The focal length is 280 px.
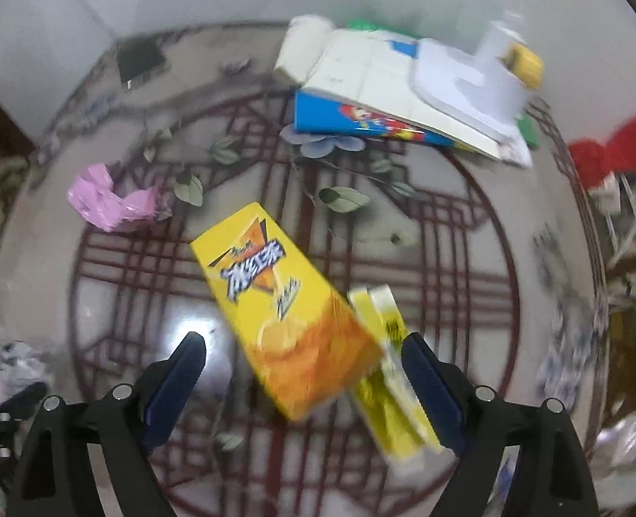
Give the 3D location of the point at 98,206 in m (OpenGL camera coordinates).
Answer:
(-0.167, 0.041, -0.162)

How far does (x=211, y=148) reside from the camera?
24.0cm

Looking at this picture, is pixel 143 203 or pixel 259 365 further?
pixel 143 203

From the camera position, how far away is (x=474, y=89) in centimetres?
25.1

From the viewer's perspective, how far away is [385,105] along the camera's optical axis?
245mm

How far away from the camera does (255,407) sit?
0.575ft

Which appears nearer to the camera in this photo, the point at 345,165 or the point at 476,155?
the point at 345,165

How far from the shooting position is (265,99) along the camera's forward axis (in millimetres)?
268

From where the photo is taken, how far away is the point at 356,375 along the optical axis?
0.398ft

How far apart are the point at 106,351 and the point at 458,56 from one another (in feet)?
1.82

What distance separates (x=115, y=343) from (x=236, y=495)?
6.15 inches

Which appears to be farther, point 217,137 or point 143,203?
point 217,137

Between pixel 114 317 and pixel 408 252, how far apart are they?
252 millimetres

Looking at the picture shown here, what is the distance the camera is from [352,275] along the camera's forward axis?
21.3 cm

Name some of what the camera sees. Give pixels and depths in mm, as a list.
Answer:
- yellow box (284,306): 144 mm

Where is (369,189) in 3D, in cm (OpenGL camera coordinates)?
(4.6, 6.1, -24.0)

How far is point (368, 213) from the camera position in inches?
9.13

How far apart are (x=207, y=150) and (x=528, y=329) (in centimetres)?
36.2
